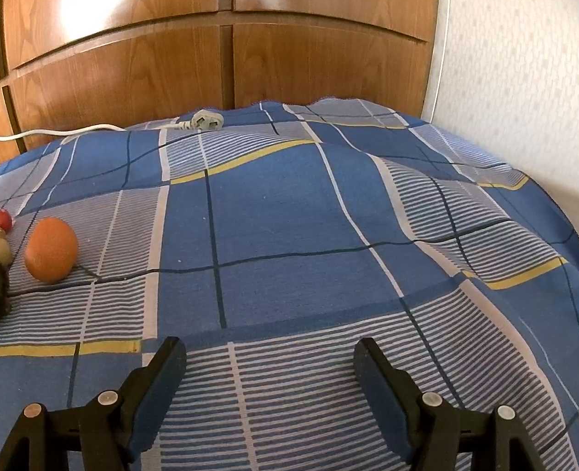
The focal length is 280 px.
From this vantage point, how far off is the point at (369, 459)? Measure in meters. 0.078 m
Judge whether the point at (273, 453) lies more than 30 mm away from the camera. yes
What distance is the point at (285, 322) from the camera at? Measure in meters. 0.128 m
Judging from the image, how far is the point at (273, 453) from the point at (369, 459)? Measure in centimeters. 3.7 cm
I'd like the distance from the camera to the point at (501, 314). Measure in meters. 0.113 m
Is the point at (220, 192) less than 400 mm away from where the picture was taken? yes
